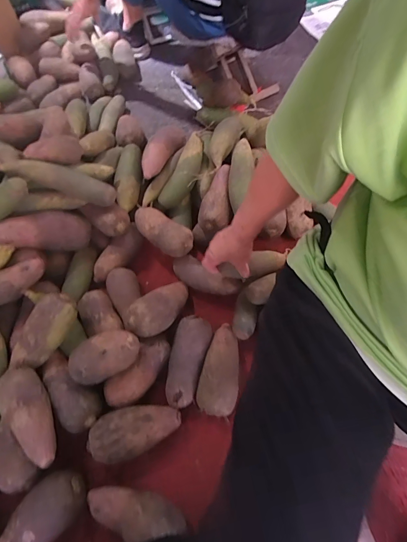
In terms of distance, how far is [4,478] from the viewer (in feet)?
1.67

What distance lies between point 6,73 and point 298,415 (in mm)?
1239

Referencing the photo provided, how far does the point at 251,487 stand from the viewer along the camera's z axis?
0.940ft

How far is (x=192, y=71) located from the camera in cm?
105.3

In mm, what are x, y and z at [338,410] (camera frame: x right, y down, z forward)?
(137, 141, 319)

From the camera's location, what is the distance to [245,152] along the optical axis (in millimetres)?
689

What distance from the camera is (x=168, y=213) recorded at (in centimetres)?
76.6

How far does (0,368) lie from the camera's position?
0.58 metres

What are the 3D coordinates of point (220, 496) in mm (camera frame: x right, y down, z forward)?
(15, 202, 285)

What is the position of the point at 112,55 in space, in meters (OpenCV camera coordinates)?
(-0.309, -0.732, 1.073)

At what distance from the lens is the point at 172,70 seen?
3.634 feet

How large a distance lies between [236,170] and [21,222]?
454mm

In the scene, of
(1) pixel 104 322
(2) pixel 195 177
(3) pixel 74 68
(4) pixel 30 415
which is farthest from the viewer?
(3) pixel 74 68

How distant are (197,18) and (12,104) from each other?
1.950 feet

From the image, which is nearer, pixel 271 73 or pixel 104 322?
pixel 104 322

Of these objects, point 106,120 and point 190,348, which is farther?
point 106,120

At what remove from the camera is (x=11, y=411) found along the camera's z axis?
512 mm

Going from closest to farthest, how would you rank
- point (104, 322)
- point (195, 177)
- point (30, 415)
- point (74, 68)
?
point (30, 415), point (104, 322), point (195, 177), point (74, 68)

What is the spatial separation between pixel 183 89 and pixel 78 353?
0.92m

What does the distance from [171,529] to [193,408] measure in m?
0.19

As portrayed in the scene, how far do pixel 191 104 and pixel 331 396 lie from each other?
100.0 centimetres

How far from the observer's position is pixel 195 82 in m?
1.06

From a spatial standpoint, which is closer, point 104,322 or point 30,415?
point 30,415
